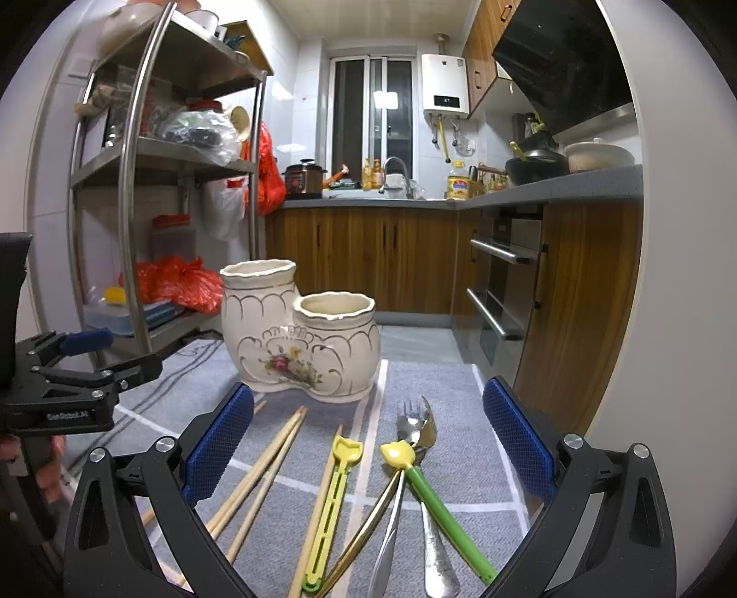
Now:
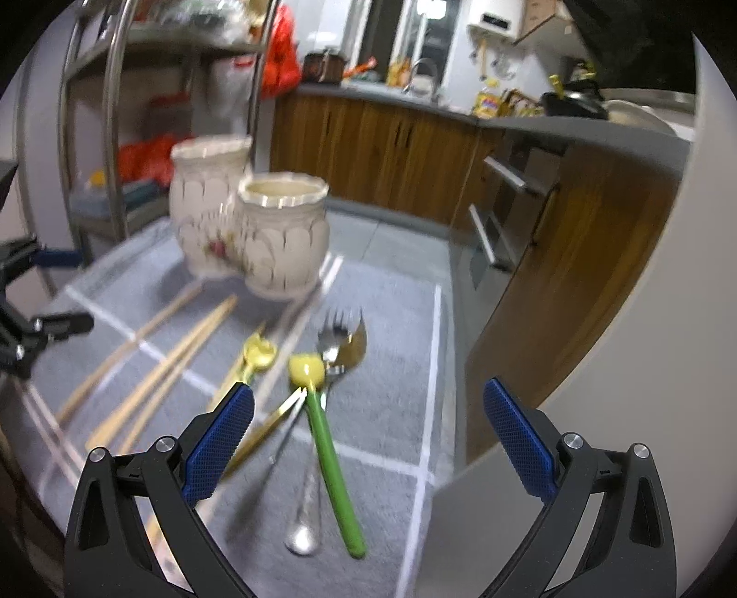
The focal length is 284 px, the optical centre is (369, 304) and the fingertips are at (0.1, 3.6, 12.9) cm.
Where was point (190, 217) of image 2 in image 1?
[250, 334]
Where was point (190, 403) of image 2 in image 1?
[290, 501]
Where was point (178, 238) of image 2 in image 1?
[235, 355]
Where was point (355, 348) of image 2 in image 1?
[431, 428]
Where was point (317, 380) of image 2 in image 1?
[410, 459]
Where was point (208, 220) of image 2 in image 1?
[270, 336]
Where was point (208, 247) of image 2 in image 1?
[270, 362]
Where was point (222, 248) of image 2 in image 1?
[284, 362]
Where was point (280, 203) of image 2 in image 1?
[341, 314]
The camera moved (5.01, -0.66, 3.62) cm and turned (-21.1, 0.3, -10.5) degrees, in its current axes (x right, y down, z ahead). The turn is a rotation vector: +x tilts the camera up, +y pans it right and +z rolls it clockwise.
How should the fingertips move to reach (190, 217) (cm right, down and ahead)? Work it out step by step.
Same point in image 1: (250, 334)
Lens distortion: too large to triangulate
Depth ≈ 21.0 cm
Right of the camera ≈ -16.2 cm
Down from the camera ≈ -7.8 cm
Offset = (right, down, depth) - fingertips = (-16.2, -7.8, 21.0) - (0.1, 3.6, 12.9) = (-16.3, -11.4, 8.1) cm
Between the fingers? no
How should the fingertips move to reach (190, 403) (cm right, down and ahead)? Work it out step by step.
Same point in image 1: (290, 501)
Lens distortion: too large to triangulate
Depth ≈ 15.9 cm
Right of the camera ≈ -12.4 cm
Down from the camera ≈ 6.9 cm
Offset = (right, down, depth) - fingertips = (-12.4, 6.9, 15.9) - (0.1, 3.6, 12.9) = (-12.5, 3.3, 3.0) cm
Between the fingers? no
